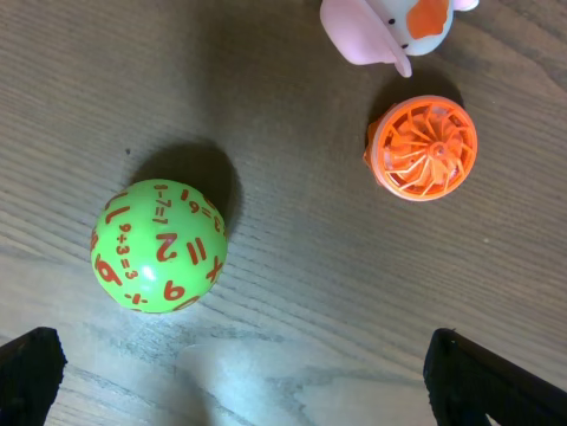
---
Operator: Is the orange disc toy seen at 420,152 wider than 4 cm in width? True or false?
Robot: true
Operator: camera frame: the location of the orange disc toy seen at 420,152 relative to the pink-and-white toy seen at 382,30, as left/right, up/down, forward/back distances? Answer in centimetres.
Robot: 2.8 to the right, 4.8 down, 2.5 forward
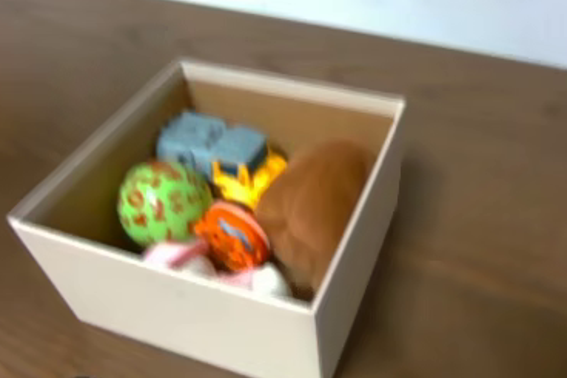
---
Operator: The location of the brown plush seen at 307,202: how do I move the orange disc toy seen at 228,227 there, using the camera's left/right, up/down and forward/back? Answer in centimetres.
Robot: 5.2 to the right, 1.6 up, 1.0 back
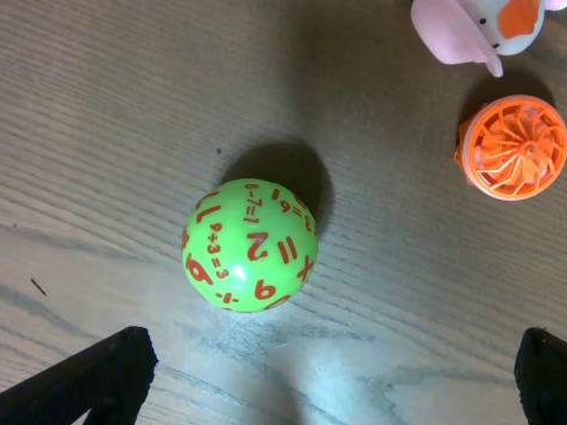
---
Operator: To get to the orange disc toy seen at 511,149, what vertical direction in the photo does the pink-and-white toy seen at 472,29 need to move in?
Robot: down
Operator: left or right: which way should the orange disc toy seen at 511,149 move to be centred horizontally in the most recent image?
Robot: left
